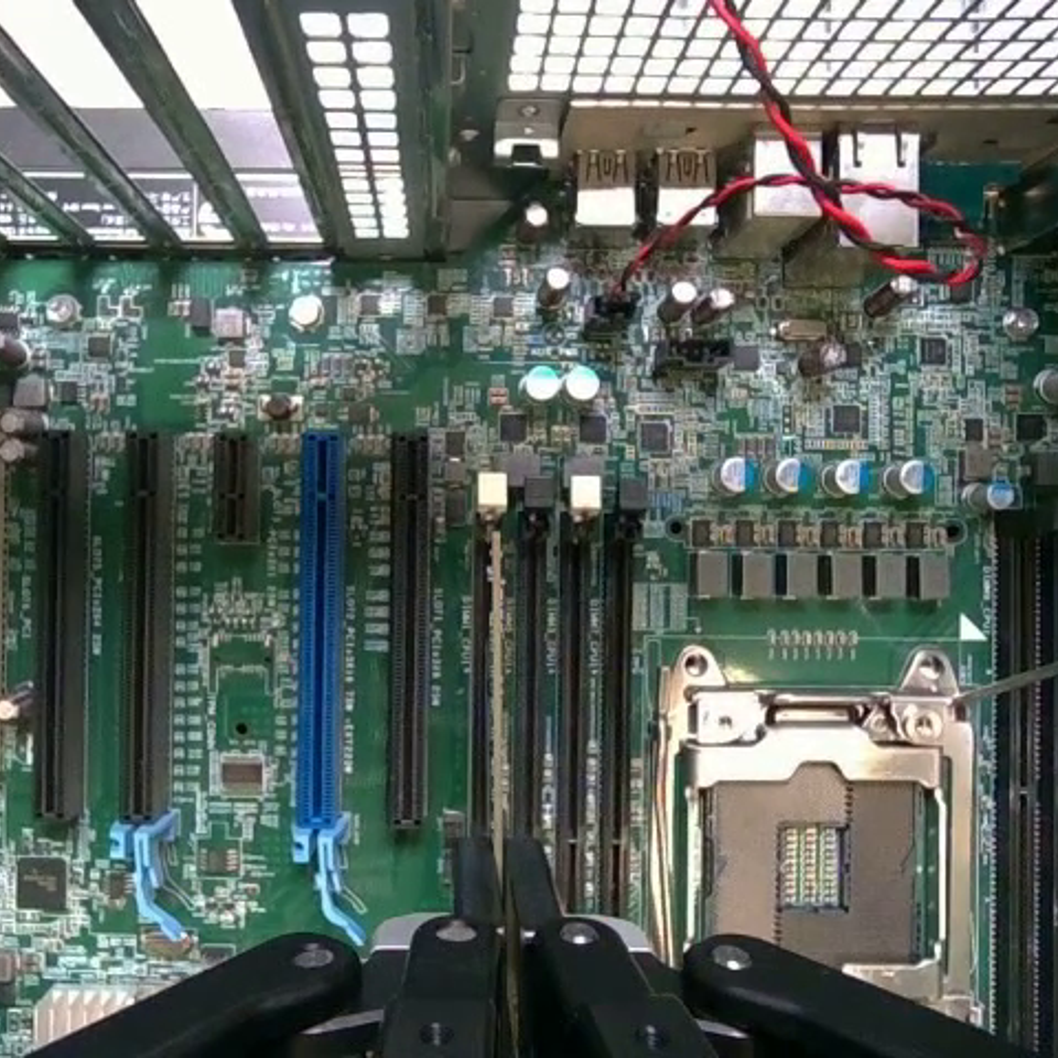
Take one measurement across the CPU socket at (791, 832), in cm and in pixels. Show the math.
Physical size ≈ 7.6 cm
Edge pixels: (655, 831), (975, 834)
Apparent size = √((975 − 655)² + (834 − 831)²) = 320 px
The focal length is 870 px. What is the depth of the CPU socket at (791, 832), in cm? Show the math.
Distance = focal length × physical size ÷ apparent size = 870 × 7.6 ÷ 320 = 20.7 cm
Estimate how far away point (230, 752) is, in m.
0.206
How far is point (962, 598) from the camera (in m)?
0.206
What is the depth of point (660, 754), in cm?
20.1
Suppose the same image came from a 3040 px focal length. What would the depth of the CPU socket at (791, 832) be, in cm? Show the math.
Distance = focal length × physical size ÷ apparent size = 3040 × 7.6 ÷ 320 = 72.2 cm
